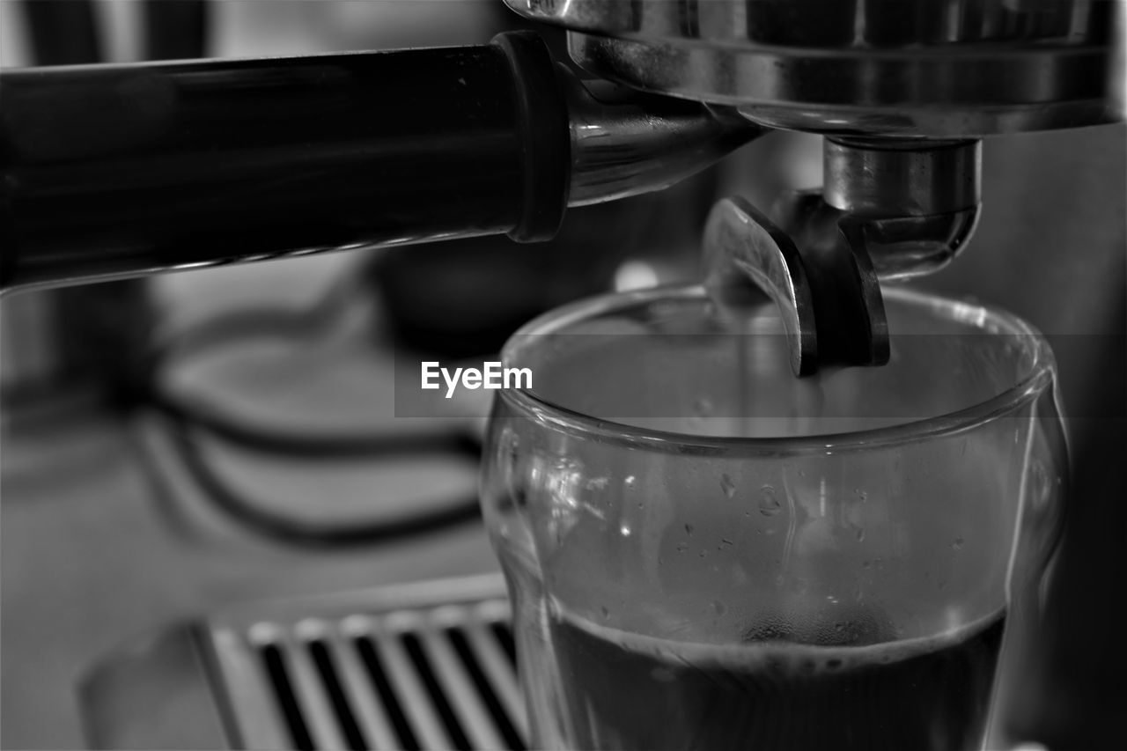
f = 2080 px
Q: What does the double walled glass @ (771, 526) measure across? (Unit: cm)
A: roughly 7.7 cm
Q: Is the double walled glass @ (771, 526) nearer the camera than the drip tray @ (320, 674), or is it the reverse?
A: the double walled glass
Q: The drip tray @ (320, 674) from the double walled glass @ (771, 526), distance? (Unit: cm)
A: roughly 13.2 cm
